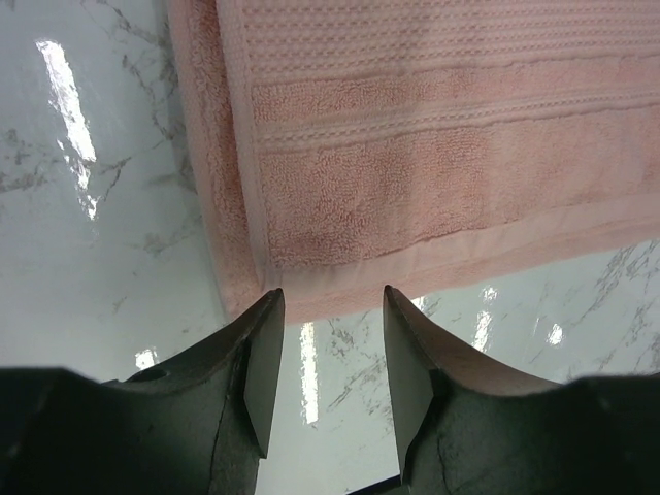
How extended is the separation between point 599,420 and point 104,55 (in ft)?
0.455

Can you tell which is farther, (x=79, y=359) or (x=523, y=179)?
(x=523, y=179)

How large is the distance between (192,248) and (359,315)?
0.284ft

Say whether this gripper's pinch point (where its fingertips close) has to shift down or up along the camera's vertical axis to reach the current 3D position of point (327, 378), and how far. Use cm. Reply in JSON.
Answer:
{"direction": "down", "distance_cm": 4.9}

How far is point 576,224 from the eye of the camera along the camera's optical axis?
0.700 ft

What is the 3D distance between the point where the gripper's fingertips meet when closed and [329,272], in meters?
0.019

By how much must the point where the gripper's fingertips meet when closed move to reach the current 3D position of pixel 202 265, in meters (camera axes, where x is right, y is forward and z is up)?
(-0.050, 0.006, 0.012)

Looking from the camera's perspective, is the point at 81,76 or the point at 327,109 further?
the point at 327,109

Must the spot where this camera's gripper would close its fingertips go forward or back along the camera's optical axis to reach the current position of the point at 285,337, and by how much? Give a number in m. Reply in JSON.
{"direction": "forward", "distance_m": 0.038}

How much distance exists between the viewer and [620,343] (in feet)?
1.041

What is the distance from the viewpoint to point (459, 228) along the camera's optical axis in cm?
17.8

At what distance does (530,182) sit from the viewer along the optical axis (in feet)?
0.604

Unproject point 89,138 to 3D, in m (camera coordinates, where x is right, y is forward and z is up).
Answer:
(-0.076, 0.123, 0.034)

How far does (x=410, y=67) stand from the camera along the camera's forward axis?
147 millimetres

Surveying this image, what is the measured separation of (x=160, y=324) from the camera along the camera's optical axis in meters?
0.160

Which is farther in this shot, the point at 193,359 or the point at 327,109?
the point at 327,109

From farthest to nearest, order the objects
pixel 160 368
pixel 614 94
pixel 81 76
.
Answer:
pixel 614 94 > pixel 81 76 > pixel 160 368

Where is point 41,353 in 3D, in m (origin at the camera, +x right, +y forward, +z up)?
(-0.109, 0.148, -0.038)

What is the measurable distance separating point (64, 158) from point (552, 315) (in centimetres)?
27.2

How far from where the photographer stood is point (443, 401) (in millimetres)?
65

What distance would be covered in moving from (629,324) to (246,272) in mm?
304

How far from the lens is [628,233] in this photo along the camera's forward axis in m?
0.242

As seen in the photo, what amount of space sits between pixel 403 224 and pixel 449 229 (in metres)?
0.024

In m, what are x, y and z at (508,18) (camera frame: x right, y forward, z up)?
(0.065, 0.150, 0.087)

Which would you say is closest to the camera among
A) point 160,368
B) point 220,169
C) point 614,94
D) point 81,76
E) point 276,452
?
point 160,368

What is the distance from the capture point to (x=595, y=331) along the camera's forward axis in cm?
29.3

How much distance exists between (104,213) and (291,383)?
118 millimetres
